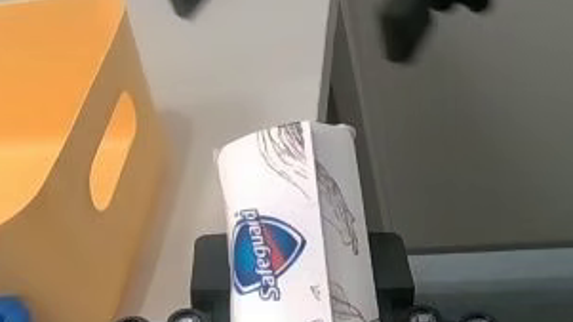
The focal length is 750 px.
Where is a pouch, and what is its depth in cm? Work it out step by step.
Pixel: (292, 265)
Edge pixels: (231, 272), (372, 266)
Size in the image = sqrt((372 - 231)**2 + (272 - 266)**2) = 141 px
Physical size ~ 2.9 cm
Depth = focal length * physical size / size in the image = 750 * 2.9 / 141 = 15.4 cm
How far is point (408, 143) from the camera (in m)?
1.098
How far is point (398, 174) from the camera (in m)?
1.152
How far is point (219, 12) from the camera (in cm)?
67.6
